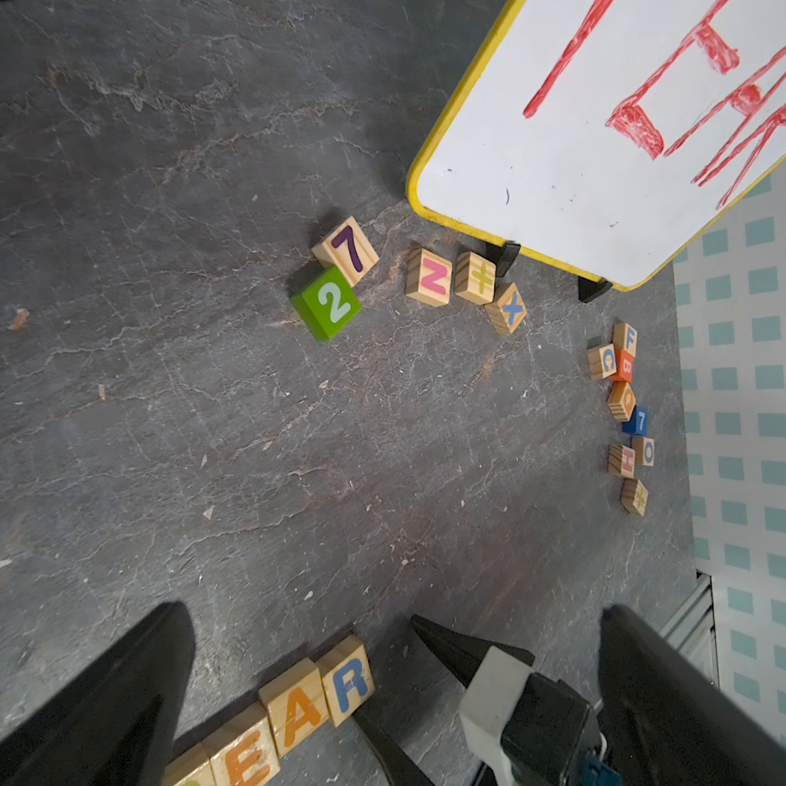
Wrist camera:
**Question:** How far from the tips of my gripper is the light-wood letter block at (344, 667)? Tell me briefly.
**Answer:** About 0.187 meters.

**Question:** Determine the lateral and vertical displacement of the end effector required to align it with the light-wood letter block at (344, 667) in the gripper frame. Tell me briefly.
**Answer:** It's 0.027 meters left and 0.160 meters down.

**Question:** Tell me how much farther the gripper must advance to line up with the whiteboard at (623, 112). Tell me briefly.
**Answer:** Estimated 0.264 meters.

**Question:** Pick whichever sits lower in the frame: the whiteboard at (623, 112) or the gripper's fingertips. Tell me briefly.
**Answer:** The gripper's fingertips are lower in the frame.

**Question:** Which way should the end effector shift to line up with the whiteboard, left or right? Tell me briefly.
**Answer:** I'd say right.

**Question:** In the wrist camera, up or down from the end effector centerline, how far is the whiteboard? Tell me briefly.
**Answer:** Nudge it 0.105 meters up.

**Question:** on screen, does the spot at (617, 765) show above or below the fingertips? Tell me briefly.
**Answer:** In the picture, the spot at (617, 765) is below the fingertips.

